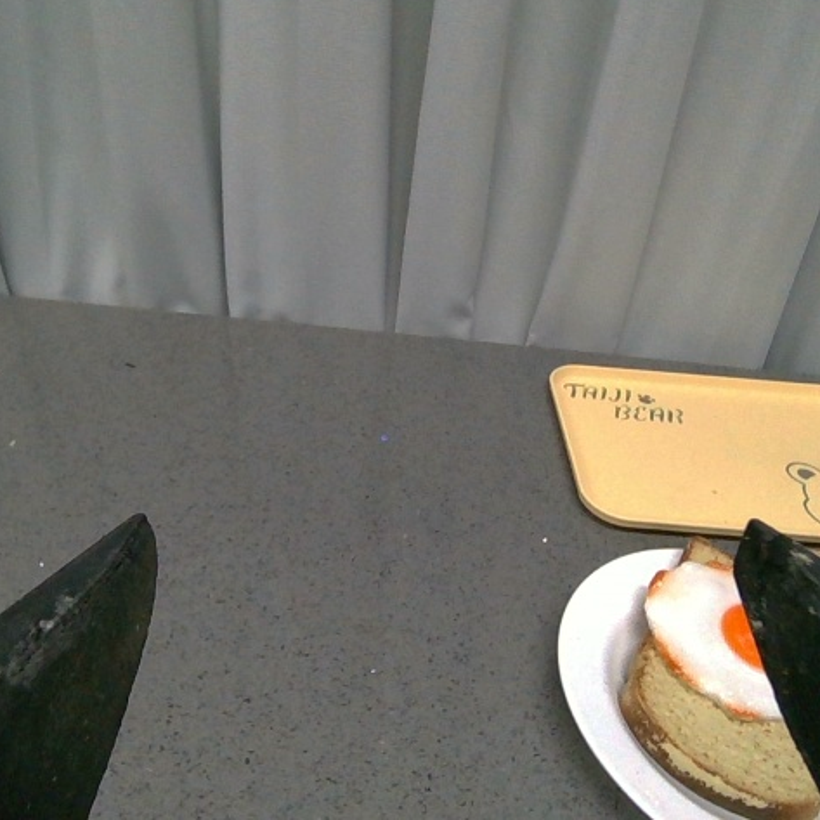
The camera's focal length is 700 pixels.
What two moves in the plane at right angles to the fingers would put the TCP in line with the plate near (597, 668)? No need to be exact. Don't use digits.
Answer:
Right: four inches and down: ten inches
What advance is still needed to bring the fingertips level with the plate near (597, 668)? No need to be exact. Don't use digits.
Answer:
Seven inches
